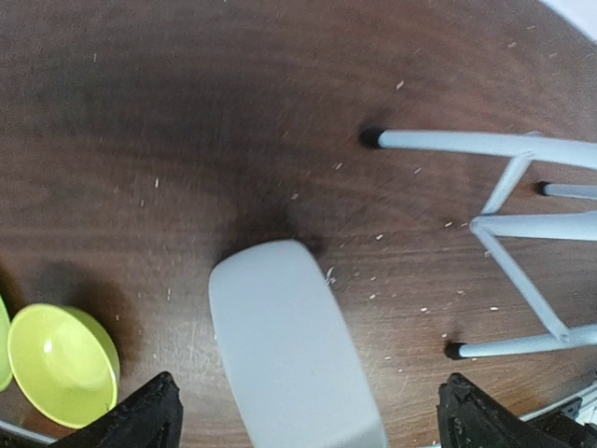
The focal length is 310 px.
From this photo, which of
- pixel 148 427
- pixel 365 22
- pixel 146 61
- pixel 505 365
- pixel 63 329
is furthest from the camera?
pixel 505 365

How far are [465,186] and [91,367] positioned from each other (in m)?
0.419

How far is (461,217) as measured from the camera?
30.6cm

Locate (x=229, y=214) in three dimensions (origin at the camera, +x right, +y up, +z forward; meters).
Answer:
(-0.066, 0.016, 0.261)

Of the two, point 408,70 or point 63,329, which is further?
point 408,70

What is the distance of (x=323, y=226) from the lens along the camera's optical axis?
0.277 m

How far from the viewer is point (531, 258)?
33.2 centimetres

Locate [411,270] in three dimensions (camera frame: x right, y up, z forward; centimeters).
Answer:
(10.4, -3.6, 29.6)

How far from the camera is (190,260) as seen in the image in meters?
0.256

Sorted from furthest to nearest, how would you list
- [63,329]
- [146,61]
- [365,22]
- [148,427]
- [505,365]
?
[505,365] → [365,22] → [146,61] → [63,329] → [148,427]

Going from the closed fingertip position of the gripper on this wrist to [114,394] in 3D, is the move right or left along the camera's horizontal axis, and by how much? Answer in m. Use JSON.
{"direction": "left", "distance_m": 0.154}

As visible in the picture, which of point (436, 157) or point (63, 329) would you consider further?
point (436, 157)

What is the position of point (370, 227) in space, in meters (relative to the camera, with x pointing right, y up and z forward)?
(0.059, 0.006, 0.286)

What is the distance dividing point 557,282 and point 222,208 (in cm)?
44.7

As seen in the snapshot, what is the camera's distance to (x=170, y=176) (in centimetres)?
25.0

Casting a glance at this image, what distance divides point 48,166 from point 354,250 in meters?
0.305

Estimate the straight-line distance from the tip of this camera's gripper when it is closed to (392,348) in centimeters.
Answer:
22.8

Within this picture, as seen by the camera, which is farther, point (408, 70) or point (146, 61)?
point (408, 70)

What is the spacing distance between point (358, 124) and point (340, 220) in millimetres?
93

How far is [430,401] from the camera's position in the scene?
30.8 cm

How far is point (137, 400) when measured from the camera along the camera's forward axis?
71 mm

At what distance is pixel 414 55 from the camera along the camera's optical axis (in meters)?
0.292

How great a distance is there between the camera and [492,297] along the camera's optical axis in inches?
12.57

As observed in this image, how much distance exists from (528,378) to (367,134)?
406mm

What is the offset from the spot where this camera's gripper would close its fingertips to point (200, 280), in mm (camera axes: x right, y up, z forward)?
(-93, 13, 165)

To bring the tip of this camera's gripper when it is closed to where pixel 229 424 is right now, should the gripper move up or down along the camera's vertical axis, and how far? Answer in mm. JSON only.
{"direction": "down", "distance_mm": 135}

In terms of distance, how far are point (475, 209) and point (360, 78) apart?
0.184 metres
